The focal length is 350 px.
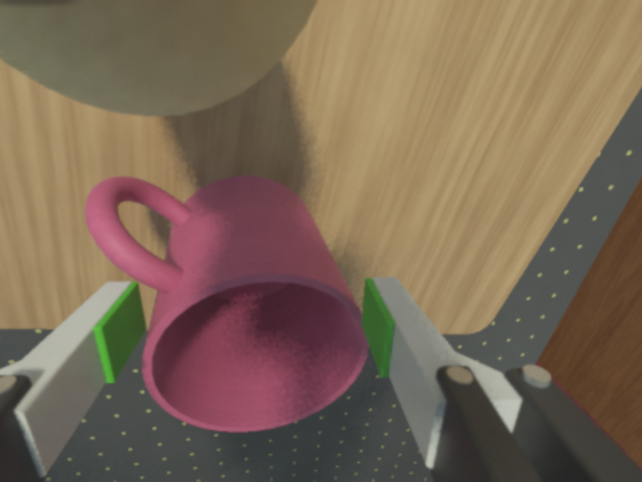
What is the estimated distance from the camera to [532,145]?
0.210 metres

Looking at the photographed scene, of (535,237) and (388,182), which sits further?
(535,237)

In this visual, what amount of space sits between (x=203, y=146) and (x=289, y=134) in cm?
4.2

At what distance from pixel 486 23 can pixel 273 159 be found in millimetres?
115

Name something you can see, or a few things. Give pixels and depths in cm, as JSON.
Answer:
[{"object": "mug", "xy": [242, 330], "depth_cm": 18.7}]

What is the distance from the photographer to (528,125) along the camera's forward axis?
202 mm

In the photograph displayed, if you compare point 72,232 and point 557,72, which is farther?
point 557,72

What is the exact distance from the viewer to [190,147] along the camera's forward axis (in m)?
0.158

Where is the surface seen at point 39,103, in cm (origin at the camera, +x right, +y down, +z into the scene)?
(-11.8, -5.7, 13.3)

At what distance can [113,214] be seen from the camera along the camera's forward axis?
104 millimetres

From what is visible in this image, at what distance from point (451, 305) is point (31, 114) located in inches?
10.72

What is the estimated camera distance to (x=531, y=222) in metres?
0.242

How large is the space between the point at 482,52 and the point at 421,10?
0.126 feet

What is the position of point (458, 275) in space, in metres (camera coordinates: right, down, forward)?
(0.092, 0.024, 0.250)

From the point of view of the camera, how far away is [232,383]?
156 mm

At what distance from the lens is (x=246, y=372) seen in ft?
0.538

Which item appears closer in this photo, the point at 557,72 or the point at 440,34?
the point at 440,34

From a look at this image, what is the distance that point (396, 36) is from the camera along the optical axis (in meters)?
0.159
